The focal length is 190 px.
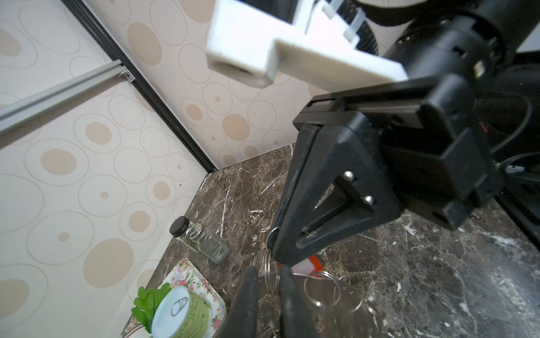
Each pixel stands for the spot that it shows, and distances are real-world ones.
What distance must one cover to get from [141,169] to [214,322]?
0.473 metres

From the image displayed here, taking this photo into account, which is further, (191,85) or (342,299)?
(191,85)

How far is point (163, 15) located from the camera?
512 millimetres

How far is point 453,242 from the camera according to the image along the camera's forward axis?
248 millimetres

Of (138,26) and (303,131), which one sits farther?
(138,26)

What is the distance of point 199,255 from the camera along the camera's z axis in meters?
0.469

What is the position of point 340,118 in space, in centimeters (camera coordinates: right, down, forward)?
(3.8, -2.5, 9.8)

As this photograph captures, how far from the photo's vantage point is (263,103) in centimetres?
62.0

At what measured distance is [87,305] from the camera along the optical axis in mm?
419

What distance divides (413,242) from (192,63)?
0.671 metres

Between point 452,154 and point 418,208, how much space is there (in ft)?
0.128

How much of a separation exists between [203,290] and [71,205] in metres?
0.359

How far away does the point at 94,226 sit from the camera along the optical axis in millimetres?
463

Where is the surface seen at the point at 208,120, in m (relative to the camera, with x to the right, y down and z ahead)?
(-0.218, -0.168, 0.700)

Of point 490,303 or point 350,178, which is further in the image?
point 490,303

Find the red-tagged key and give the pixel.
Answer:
(314,260)

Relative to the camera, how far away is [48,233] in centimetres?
39.5

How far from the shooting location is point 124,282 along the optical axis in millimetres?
487
